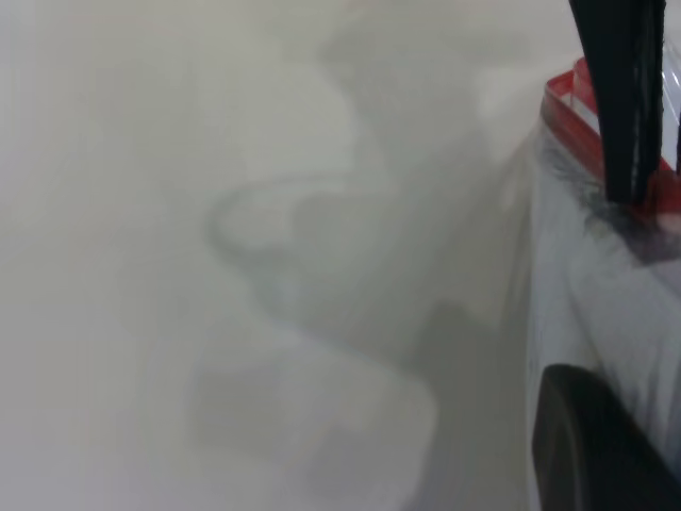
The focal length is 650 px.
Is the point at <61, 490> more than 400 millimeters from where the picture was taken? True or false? False.
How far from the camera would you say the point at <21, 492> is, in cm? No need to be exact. 25 centimeters.
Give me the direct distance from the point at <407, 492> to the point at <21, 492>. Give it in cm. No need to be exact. 15 centimeters.
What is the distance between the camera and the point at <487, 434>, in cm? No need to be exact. 26 centimeters.
